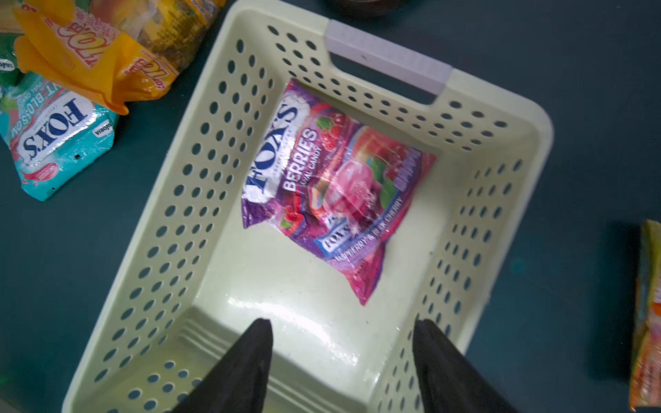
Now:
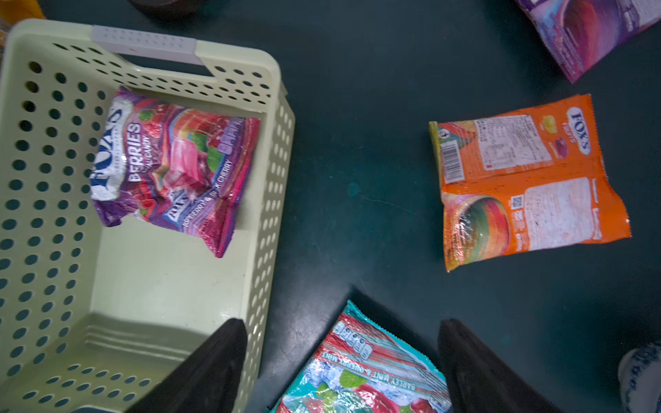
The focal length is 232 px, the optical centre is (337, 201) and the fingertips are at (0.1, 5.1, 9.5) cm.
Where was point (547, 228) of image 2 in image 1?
out of view
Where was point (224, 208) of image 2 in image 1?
[378, 249]
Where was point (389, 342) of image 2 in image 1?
out of view
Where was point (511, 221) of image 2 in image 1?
out of view
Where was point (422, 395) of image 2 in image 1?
out of view
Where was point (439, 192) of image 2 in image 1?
[633, 305]
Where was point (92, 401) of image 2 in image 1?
out of view
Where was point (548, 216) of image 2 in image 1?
out of view
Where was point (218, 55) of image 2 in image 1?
[474, 93]
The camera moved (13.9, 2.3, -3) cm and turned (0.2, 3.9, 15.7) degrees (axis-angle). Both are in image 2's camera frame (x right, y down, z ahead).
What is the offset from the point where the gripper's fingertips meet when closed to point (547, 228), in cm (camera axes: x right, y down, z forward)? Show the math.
Match in image 1: out of view, so can't triangulate
Depth ~ 22.1 cm
Right of the camera ~ 20.0 cm
Down from the camera ~ 2.4 cm
From the fingertips = (right, down, depth) - fingertips = (20.0, 2.4, 22.1) - (0.1, 5.1, 9.5) = (19.9, -2.7, 12.6) cm
If I closed now, would that point be between the fingertips? no
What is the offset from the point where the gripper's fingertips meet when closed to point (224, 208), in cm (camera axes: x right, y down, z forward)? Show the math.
Match in image 1: (378, 249)
Lens distortion: small
Without the rotation = (378, 249) rotated by (-0.2, -3.9, -15.7) degrees = (373, 239)
Disparity in x = 373 - 224 = 149 px
Pixels from centre = 373 - 337 = 36 px
Depth = (focal length * move right - pixels from centre * move ahead) / disparity = (232 * 13.9 - 36 * (-3)) / 149 = (3224.8 - (-108)) / 149 = 3332.8 / 149 = 22.4 cm
Right of the camera = (x - centre x) * depth / focal length = (224 - 337) * 22.4 / 232 = -10.9 cm
Down from the camera = (y - centre y) * depth / focal length = (208 - 201) * 22.4 / 232 = 0.7 cm
From the fingertips = (right, down, depth) - fingertips = (-10.9, 0.7, 22.4) - (0.1, 5.1, 9.5) = (-11.0, -4.4, 12.9) cm
If I closed now, would that point be between the fingertips? no
